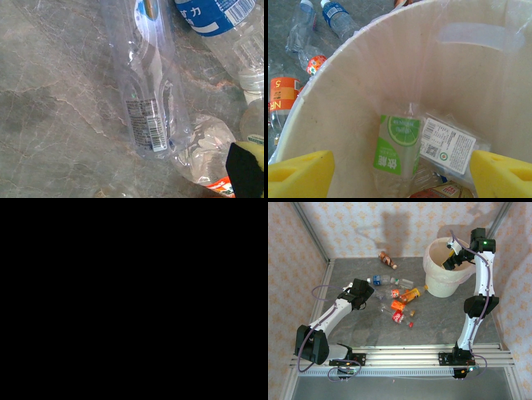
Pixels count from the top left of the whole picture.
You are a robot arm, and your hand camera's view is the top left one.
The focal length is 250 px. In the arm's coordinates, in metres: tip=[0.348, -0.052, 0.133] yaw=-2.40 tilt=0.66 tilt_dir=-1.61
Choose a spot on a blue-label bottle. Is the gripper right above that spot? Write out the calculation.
Blue-label bottle: at (221, 5)
Spot straight below the gripper: (37, 108)
Error right in the picture: about 0.152 m
Error up in the picture: about 0.086 m
Picture right, in the arm's axes = (cos(yaw), sin(yaw)) = (cos(-2.40), sin(-2.40)) = (-0.737, -0.675)
Picture up, in the arm's axes = (-sin(yaw), cos(yaw)) = (0.675, -0.737)
Move = error right * picture right + error up * picture up = 0.152 * (-0.737, -0.675) + 0.086 * (0.675, -0.737) = (-0.054, -0.166) m
Target = tip + move = (0.348, -0.052) + (-0.054, -0.166) = (0.294, -0.218) m
Distance to move = sqrt((-0.054)^2 + (-0.166)^2) = 0.175 m
Lined up (within 0.02 m)? 0.175 >= 0.02, so no
